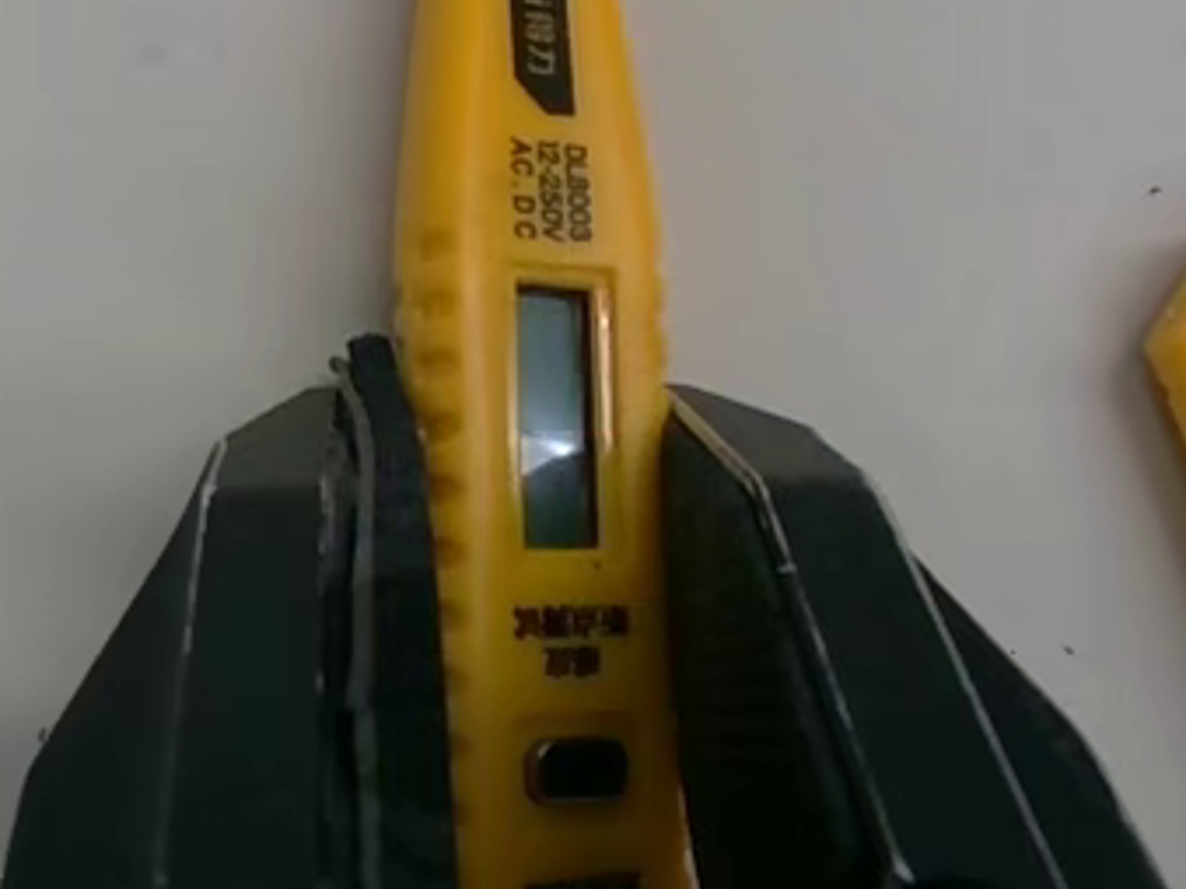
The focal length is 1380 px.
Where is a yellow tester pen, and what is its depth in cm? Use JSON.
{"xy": [526, 201], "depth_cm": 9.7}
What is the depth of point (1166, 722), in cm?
10.6
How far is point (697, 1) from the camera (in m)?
0.12
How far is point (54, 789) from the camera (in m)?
0.06
